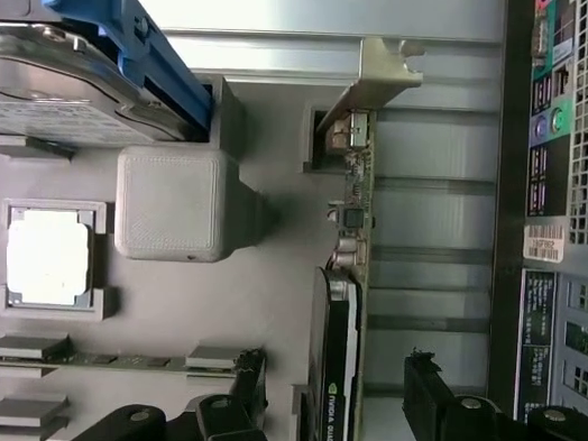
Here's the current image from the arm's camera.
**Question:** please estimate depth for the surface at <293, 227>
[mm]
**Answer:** 250 mm

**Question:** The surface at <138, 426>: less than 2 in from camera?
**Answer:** no

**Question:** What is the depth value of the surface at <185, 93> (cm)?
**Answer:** 17.8 cm

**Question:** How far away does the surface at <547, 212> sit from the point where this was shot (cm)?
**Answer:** 21.1 cm

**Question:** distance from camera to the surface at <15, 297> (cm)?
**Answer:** 24.3 cm

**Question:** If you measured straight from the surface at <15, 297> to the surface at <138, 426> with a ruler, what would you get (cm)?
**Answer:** 19.3 cm

